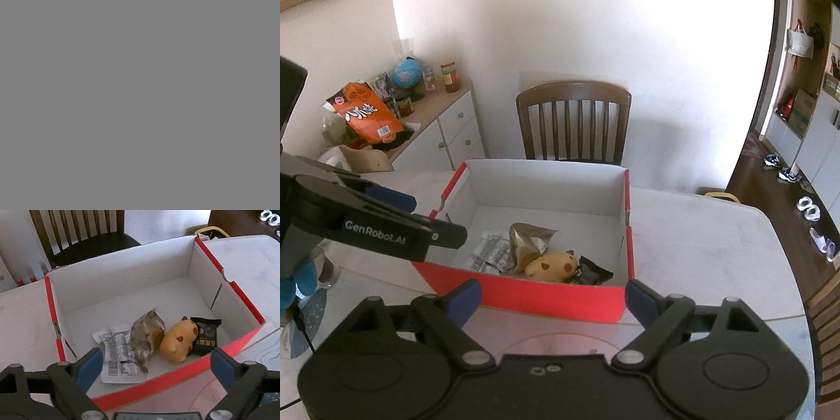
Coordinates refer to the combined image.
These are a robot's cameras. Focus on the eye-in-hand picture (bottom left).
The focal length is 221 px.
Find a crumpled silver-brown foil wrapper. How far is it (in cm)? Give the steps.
Pixel: (146, 338)
Edge pixels: (130, 332), (159, 345)
Size in the image = √((159 - 130)² + (345 - 332)²) = 32 px
True size ≈ 5.2 cm
Distance = focal length · true size / size in the image = 221 · 5.2 / 32 = 35.9 cm
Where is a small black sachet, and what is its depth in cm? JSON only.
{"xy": [206, 337], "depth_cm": 35.4}
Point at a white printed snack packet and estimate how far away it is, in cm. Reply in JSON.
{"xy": [117, 354], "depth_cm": 33.7}
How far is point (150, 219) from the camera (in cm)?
120.1
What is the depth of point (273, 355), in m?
0.371
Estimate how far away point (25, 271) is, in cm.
106.8
